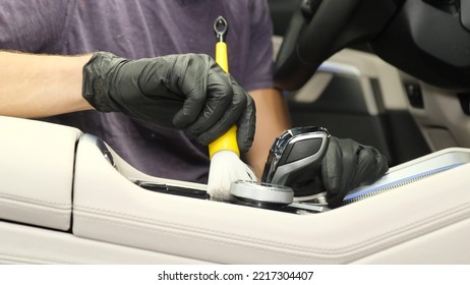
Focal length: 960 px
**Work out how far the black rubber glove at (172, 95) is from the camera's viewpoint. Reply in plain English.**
110.2 cm or so.

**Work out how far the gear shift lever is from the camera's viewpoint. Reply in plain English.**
105.5 cm or so.

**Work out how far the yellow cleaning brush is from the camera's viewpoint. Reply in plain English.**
110.7 cm or so.

